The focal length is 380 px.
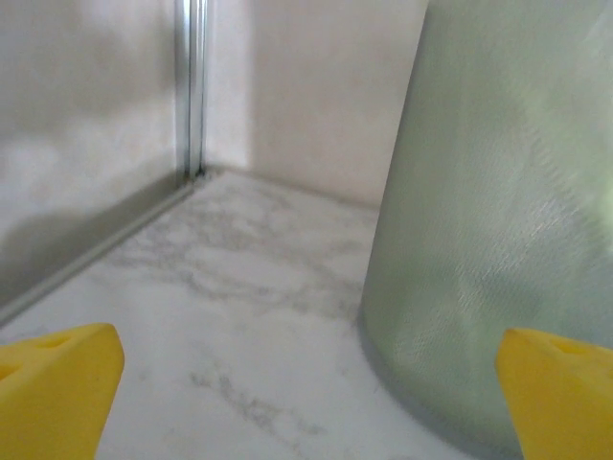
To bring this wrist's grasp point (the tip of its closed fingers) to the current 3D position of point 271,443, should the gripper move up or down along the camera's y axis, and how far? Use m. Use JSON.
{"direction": "down", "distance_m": 0.102}

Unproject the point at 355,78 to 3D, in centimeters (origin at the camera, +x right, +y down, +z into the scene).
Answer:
(6.3, -18.6, 46.2)

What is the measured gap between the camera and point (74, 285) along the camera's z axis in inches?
12.39

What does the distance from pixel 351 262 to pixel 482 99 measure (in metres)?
0.262

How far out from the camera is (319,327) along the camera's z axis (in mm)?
317

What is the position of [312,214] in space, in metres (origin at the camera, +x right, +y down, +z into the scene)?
(0.010, -0.018, 0.484)

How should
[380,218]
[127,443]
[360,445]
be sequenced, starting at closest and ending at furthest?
[127,443] < [360,445] < [380,218]

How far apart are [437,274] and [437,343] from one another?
4.6 cm

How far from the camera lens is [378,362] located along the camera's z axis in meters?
0.293

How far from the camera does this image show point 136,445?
214 mm

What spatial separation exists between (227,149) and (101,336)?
501 mm

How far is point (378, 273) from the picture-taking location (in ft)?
0.898

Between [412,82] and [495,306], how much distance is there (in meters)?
0.133

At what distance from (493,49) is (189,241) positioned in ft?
1.068

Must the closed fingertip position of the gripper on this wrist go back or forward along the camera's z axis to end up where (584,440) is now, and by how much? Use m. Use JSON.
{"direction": "back", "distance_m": 0.029}

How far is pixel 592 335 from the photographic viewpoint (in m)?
0.165

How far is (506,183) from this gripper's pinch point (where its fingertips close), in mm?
119

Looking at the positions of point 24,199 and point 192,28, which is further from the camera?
point 192,28

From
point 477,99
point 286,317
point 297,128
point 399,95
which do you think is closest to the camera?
point 477,99

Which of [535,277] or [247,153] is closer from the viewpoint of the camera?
[535,277]

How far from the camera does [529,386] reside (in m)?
0.082

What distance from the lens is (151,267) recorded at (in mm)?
349

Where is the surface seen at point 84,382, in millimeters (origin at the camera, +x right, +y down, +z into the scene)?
(-48, 34, 81)

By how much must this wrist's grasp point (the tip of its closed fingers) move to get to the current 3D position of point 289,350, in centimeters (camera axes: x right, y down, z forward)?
(-1.3, 6.5, 19.6)

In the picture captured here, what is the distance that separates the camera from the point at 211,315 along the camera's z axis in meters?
0.309

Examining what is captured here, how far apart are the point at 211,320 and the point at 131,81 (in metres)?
0.294

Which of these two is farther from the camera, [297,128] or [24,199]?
[297,128]
